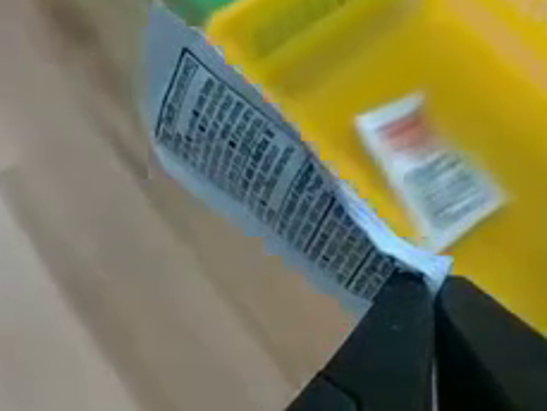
[request] Under 30 inches from the camera, the spot at (361, 72)? (Y/N)
[reply] Y
[request] Given 7.4 inches, is the spot at (94, 108) nearer the camera than that? (Y/N)
[reply] N
[request] Can you tell how far the spot at (378, 63) is from the camera, in inches?
[reply] Roughly 12.2 inches.
[request] Depth to the spot at (204, 240), please. (Unit: inches)
[reply] It's 11.3 inches away.
